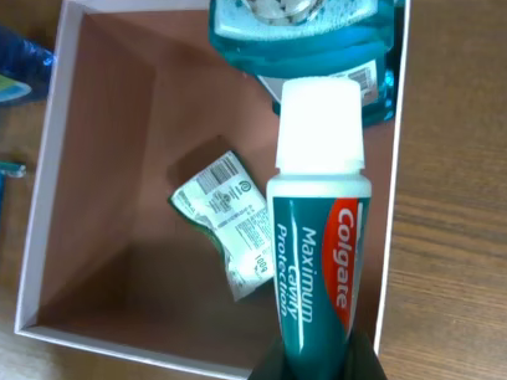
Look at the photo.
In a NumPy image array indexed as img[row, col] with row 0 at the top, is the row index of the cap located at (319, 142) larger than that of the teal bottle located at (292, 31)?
yes
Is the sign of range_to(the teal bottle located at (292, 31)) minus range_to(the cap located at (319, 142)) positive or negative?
positive
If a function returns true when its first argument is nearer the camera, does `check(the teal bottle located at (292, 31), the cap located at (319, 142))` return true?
no
